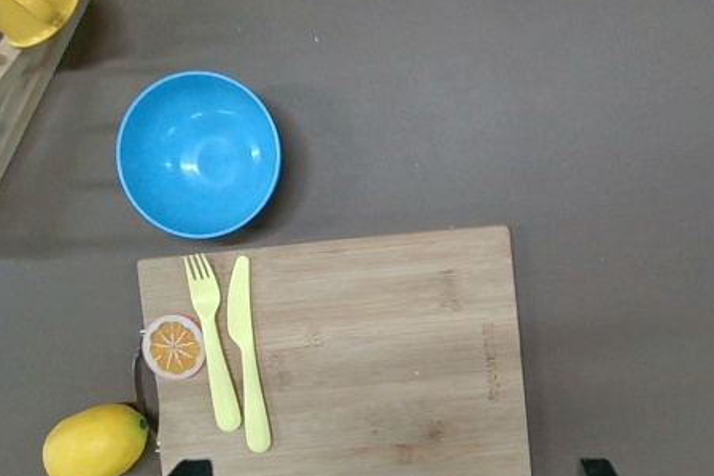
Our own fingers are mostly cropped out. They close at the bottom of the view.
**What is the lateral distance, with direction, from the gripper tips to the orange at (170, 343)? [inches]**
Left: 9 in

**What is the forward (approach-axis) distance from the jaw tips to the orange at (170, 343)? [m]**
0.37 m

